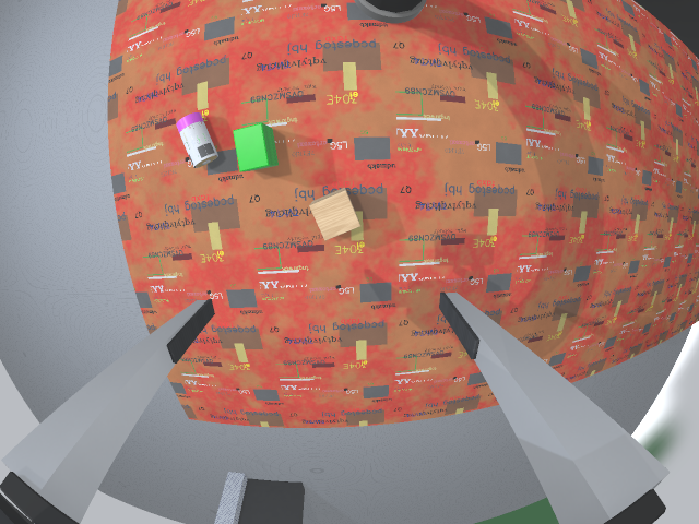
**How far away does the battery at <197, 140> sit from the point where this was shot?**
Approx. 27.9 centimetres

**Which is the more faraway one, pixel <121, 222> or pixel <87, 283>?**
Pixel <87, 283>

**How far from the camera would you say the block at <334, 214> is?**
Approx. 30.4 centimetres

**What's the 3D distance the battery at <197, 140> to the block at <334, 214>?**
Approx. 18.3 centimetres

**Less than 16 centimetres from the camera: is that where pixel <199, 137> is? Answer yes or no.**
No

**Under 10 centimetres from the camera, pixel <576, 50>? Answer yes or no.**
No

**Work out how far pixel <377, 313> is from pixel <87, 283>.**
Approx. 187.3 centimetres

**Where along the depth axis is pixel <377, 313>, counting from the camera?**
Approx. 39.3 centimetres

